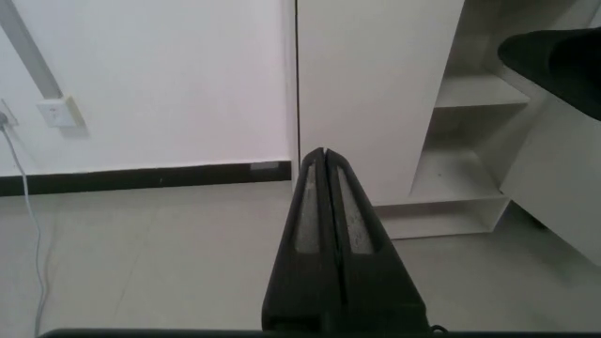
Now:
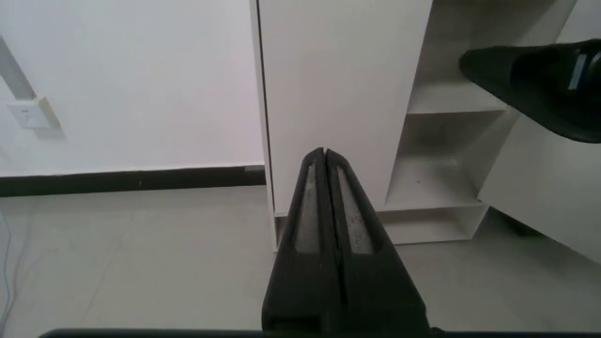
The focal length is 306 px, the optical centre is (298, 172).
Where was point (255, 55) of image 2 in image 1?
[291, 51]
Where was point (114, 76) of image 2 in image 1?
[139, 74]
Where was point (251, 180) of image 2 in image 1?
[271, 176]
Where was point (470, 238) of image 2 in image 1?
[490, 230]
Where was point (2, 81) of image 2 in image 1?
[31, 80]
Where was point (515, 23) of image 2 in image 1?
[540, 15]
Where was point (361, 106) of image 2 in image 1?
[390, 100]
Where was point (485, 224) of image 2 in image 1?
[505, 217]
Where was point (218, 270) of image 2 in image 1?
[243, 265]
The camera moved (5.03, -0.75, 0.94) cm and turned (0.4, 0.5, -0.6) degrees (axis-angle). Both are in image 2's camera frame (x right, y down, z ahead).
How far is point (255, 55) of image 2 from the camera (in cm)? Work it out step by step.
Same point in image 1: (291, 51)
Lens distortion: small
Corrected for the turn = (291, 51) rotated by (-0.4, -0.5, 0.6) degrees = (290, 53)
Disparity in x = 290 - 255 = 35 px
Pixels from centre = 290 - 298 = -8 px
Depth = (focal length * move right - pixels from centre * move ahead) / disparity = (306 * 5.03 - (-8) * 0.94) / 35 = (1539.18 - (-7.52)) / 35 = 1546.7 / 35 = 44.2 cm
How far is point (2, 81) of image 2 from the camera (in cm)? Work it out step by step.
Same point in image 1: (31, 80)
Lens distortion: small
Corrected for the turn = (31, 80) rotated by (-0.4, -0.5, 0.6) degrees = (28, 79)
Disparity in x = 28 - 2 = 26 px
Pixels from centre = 28 - 298 = -270 px
Depth = (focal length * move right - pixels from centre * move ahead) / disparity = (306 * 5.03 - (-270) * 0.94) / 26 = (1539.18 - (-253.8)) / 26 = 1792.98 / 26 = 69.0 cm
